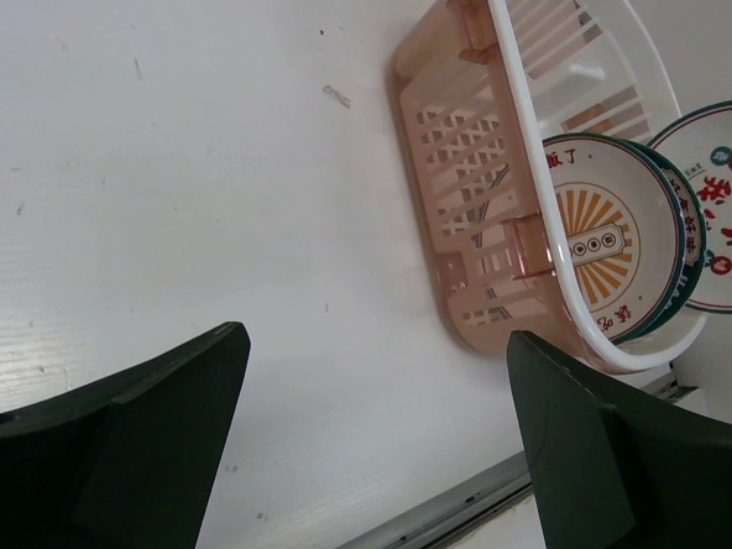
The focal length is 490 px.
Is the rack at [469, 166] beyond where the jaws end up after a 14 centimetres advance along their pointing direction?
=> yep
I want to know the distance between the gripper fingertips and the orange sunburst plate.
=> about 34.7 centimetres
